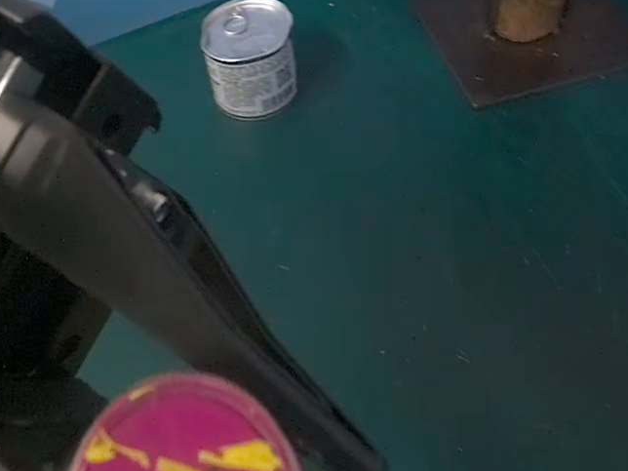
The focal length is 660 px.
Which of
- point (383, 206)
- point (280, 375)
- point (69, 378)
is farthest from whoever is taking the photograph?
point (383, 206)

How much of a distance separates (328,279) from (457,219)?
0.096 metres

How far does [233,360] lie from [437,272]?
0.346 m

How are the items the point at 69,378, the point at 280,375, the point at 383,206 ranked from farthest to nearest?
1. the point at 383,206
2. the point at 69,378
3. the point at 280,375

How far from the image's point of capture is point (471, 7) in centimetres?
59.7

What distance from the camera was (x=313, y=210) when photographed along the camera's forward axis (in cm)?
48.9

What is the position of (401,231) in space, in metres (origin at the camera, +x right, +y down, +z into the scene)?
(0.056, -0.005, 0.475)

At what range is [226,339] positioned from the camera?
120 mm

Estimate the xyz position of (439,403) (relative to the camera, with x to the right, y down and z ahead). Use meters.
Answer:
(0.066, 0.086, 0.409)

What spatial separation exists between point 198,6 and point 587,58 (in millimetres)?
353

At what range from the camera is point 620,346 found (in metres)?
0.423

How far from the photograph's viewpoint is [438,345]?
427 millimetres

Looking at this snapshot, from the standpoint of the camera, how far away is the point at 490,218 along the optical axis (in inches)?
18.72

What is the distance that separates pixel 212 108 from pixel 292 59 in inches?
3.17

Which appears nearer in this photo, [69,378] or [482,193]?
[69,378]

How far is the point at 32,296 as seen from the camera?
0.135 metres

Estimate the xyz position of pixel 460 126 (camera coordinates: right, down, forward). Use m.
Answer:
(0.106, -0.080, 0.524)

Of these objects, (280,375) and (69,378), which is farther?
(69,378)

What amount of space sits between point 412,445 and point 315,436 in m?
0.274

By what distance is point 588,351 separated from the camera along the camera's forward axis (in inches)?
16.63

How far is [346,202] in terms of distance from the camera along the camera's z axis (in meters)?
0.492

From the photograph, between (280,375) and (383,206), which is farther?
(383,206)
